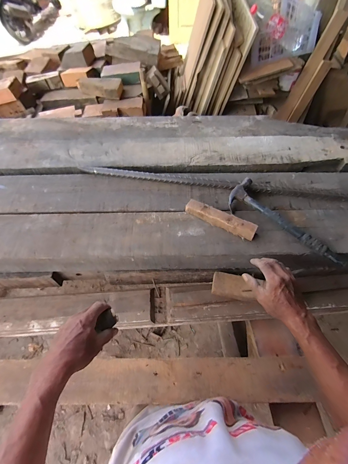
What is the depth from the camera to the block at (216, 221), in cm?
65.4
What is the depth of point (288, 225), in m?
0.62
